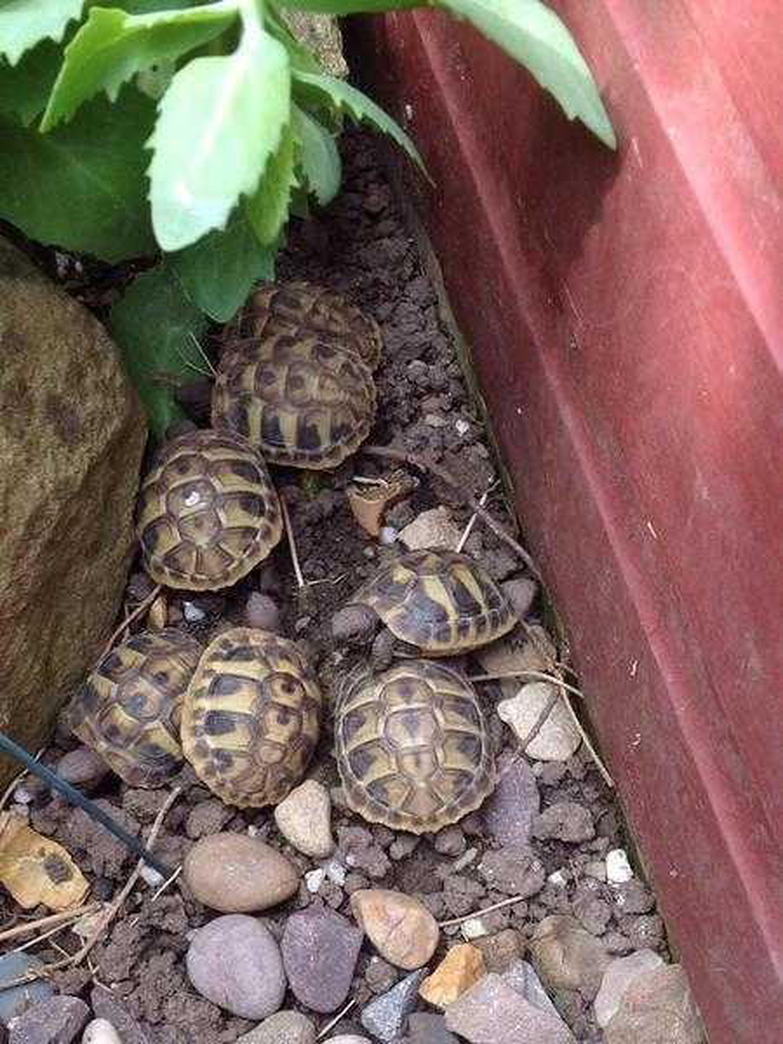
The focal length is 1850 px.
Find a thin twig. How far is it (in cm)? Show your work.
Pixel: (456, 488)
Edges: (364, 446), (540, 573)
Size in the image = √((540 - 364)² + (573 - 446)²) = 217 px
Actual size ≈ 8.0 cm
Depth = focal length · actual size / size in the image = 1850 · 8.0 / 217 = 68.2 cm
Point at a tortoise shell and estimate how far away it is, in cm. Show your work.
Pixel: (251, 717)
Edges: (246, 806), (256, 630)
Size in the image = √((256 - 246)² + (806 - 630)²) = 176 px
Actual size ≈ 5.8 cm
Depth = focal length · actual size / size in the image = 1850 · 5.8 / 176 = 61.0 cm
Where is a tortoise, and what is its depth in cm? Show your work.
Pixel: (427, 606)
Edges: (334, 615), (508, 599)
Size in the image = √((508 - 334)² + (615 - 599)²) = 175 px
Actual size ≈ 5.9 cm
Depth = focal length · actual size / size in the image = 1850 · 5.9 / 175 = 62.4 cm
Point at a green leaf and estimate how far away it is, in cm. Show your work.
Pixel: (216, 136)
Edges: (162, 246), (267, 33)
Size in the image = √((267 - 162)² + (246 - 33)²) = 237 px
Actual size ≈ 6.0 cm
Depth = focal length · actual size / size in the image = 1850 · 6.0 / 237 = 46.8 cm
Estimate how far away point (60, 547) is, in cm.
60.7
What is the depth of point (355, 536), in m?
0.673
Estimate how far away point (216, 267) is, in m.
0.596
